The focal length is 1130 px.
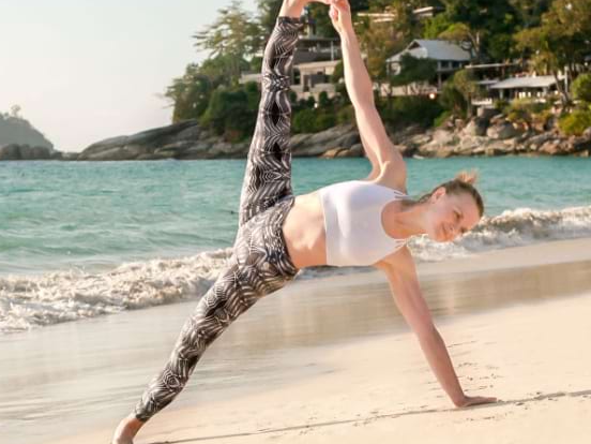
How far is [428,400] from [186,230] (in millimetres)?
18928

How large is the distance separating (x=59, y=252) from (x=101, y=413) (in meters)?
13.8

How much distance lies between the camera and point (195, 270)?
1470 centimetres

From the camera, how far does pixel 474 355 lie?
7227 mm

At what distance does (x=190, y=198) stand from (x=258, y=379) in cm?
3260

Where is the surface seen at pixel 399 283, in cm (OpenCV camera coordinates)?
(46, 28, 511)

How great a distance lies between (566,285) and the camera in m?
11.8

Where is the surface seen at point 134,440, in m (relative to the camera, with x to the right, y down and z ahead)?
(-0.73, 1.00, 5.11)

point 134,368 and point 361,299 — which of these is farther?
point 361,299

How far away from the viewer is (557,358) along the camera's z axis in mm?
6742

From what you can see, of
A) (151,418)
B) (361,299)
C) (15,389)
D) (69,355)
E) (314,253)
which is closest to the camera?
(314,253)

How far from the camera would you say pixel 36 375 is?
7.49m

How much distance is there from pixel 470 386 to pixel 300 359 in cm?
194

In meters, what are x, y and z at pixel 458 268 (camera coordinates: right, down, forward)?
(2.06, 0.60, 14.74)

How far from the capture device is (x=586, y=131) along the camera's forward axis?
260ft

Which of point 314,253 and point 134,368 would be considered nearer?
point 314,253

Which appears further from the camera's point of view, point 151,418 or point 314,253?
point 151,418

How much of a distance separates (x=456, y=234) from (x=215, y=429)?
152 centimetres

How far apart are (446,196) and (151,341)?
5.04 metres

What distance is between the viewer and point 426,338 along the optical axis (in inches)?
207

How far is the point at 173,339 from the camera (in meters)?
9.21

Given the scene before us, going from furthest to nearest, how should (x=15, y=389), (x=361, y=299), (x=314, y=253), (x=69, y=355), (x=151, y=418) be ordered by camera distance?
(x=361, y=299) → (x=69, y=355) → (x=15, y=389) → (x=151, y=418) → (x=314, y=253)

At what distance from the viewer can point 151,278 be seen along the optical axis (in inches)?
534
